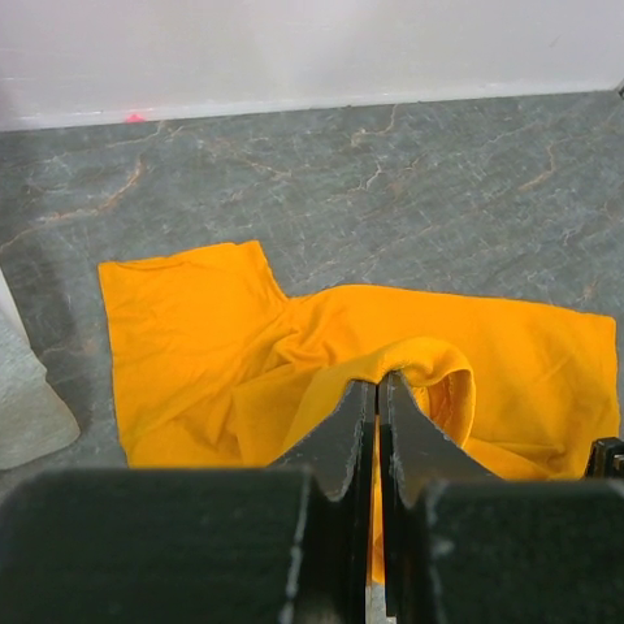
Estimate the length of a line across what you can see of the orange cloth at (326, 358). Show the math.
Actual size ≈ 55.3 cm
Edges: (112, 351), (615, 368)
Size in pixels = sqrt((615 - 112)^2 + (368 - 351)^2) = 503 px
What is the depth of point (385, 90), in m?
0.696
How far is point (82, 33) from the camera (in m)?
0.489
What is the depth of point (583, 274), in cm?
66.7
